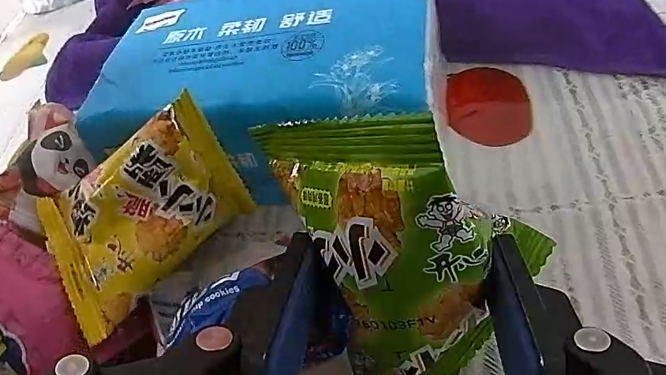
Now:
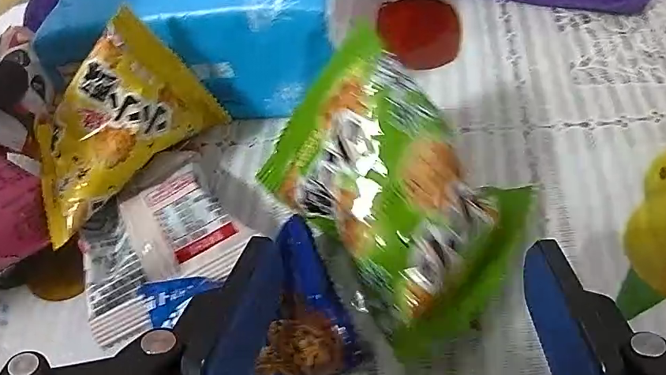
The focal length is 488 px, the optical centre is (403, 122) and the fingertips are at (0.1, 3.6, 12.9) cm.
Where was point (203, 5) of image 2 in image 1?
[287, 92]
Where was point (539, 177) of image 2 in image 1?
[629, 249]
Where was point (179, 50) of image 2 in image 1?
[223, 134]
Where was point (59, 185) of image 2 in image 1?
[93, 275]
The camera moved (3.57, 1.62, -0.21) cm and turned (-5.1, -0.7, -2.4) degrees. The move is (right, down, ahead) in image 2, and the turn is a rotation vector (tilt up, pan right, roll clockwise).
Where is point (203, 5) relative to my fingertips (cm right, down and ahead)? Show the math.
Match in image 1: (287, 92)
Lens distortion: too large to triangulate
Estimated depth ≈ 16.3 cm
Right of the camera ≈ -7.2 cm
Down from the camera ≈ -4.2 cm
Offset = (right, down, depth) - fingertips = (-7.2, -4.2, 16.3) - (0.1, 3.6, 12.9) = (-7.3, -7.8, 3.4) cm
If I closed now, would that point be between the fingertips? no
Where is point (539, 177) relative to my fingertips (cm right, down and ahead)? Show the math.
Match in image 1: (629, 249)
Lens distortion: too large to triangulate
Estimated depth ≈ 16.8 cm
Right of the camera = (x - centre x) * depth / focal length = (539 - 403) * 16.8 / 488 = 4.7 cm
Down from the camera = (y - centre y) * depth / focal length = (177 - 122) * 16.8 / 488 = 1.9 cm
Offset = (right, down, depth) - fingertips = (4.7, 1.9, 16.8) - (0.1, 3.6, 12.9) = (4.6, -1.7, 3.9) cm
If I closed now, would that point be between the fingertips? no
